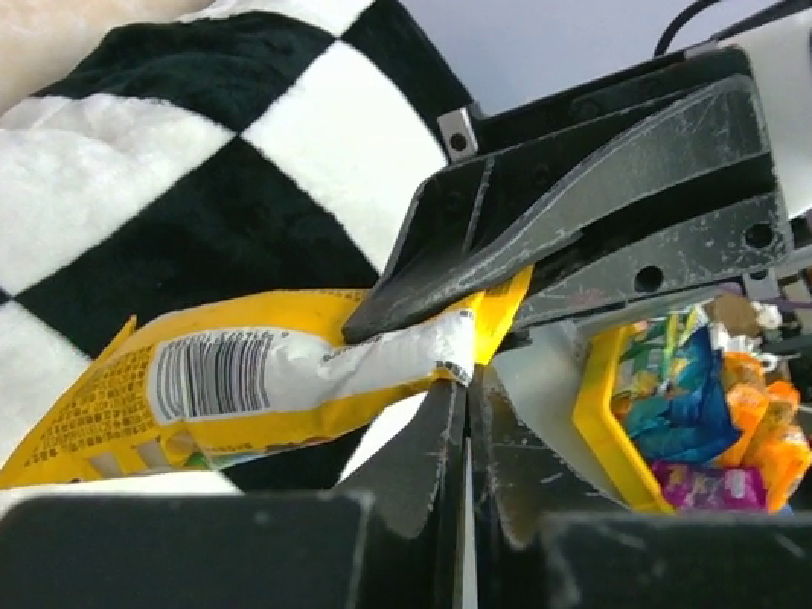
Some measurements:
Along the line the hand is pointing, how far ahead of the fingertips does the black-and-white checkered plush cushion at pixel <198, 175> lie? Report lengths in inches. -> 7.0 inches.
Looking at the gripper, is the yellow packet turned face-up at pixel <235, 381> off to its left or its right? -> Left.
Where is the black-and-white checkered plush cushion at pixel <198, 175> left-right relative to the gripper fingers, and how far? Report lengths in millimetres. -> 138 millimetres left.
